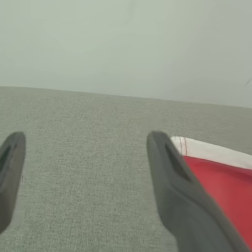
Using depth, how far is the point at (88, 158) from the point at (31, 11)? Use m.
0.418
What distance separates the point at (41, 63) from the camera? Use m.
0.657
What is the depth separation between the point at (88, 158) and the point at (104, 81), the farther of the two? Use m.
0.343
